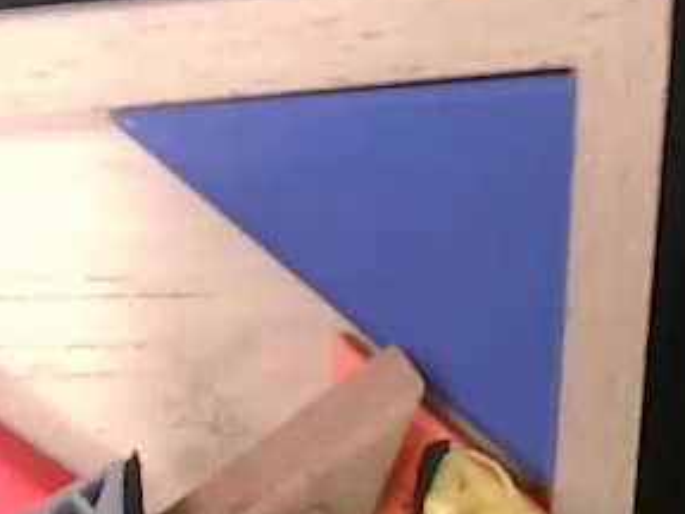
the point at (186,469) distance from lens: 5.0 in.
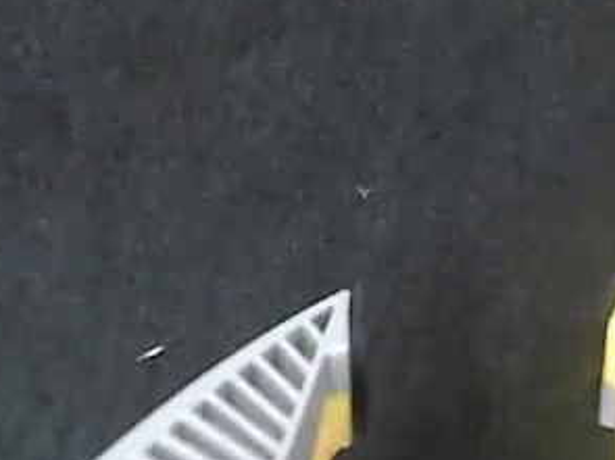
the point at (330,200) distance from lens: 6.2 in.
